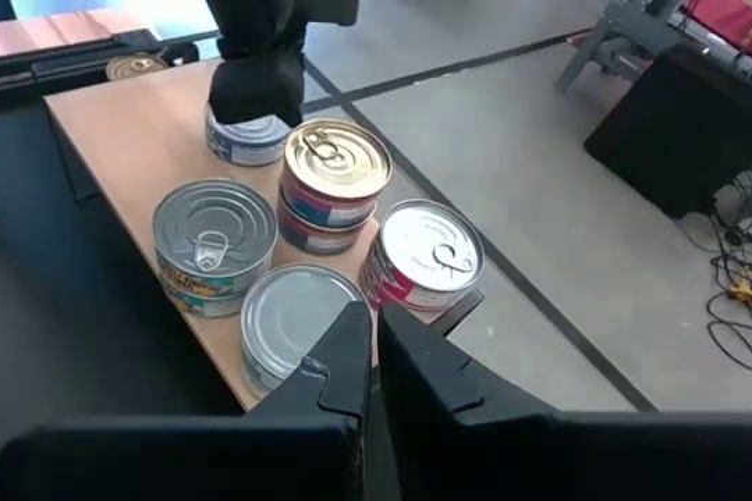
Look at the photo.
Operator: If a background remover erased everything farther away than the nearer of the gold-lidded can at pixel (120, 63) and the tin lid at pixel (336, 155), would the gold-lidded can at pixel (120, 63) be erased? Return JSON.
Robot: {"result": "yes"}
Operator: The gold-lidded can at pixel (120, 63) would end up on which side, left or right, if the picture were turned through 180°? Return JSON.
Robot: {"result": "right"}
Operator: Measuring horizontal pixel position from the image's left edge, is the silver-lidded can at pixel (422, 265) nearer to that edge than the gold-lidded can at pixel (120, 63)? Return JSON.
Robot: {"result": "no"}
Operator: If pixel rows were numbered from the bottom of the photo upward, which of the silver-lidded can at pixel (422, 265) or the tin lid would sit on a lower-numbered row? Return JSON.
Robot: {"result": "the silver-lidded can"}
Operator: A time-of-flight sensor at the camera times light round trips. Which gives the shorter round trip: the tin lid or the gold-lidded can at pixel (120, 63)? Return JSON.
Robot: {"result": "the tin lid"}
